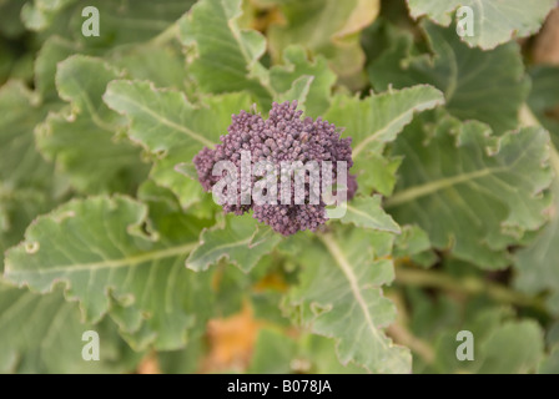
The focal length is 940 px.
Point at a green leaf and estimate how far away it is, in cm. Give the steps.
Pixel: (117, 267)
Edge pixels: (28, 232), (207, 304)
Apparent size = √((207 - 28)² + (304 - 232)²) = 193 px
Real size ≈ 8.0 cm
Distance = focal length · real size / apparent size = 940 · 8.0 / 193 = 39.0 cm
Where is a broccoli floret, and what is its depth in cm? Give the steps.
Pixel: (278, 151)
Edge pixels: (199, 152), (354, 177)
Apparent size = √((354 - 199)² + (177 - 152)²) = 157 px
Real size ≈ 5.6 cm
Distance = focal length · real size / apparent size = 940 · 5.6 / 157 = 33.5 cm
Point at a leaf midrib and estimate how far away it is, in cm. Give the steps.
Pixel: (115, 262)
Edge pixels: (5, 274), (195, 245)
Apparent size = √((195 - 5)² + (274 - 245)²) = 192 px
Real size ≈ 8.2 cm
Distance = focal length · real size / apparent size = 940 · 8.2 / 192 = 40.1 cm
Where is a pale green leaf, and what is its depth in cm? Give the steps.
Pixel: (472, 187)
Edge pixels: (399, 172), (548, 202)
Apparent size = √((548 - 399)² + (202 - 172)²) = 152 px
Real size ≈ 6.5 cm
Distance = focal length · real size / apparent size = 940 · 6.5 / 152 = 40.2 cm
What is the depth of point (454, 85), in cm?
40.3
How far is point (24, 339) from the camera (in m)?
0.431
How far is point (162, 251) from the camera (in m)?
0.399
